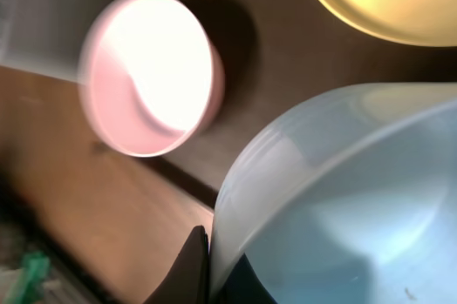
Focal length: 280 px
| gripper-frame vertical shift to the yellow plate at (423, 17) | 2.8 in up |
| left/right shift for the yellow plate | 5.1 in right |
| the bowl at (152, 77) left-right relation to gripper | Left |
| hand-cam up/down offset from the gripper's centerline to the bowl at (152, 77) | 0.8 in up |
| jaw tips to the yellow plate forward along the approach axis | 4.5 in |
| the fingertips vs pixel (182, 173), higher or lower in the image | Lower |
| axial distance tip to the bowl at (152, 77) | 7.2 in |
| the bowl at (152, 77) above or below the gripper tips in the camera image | Above |
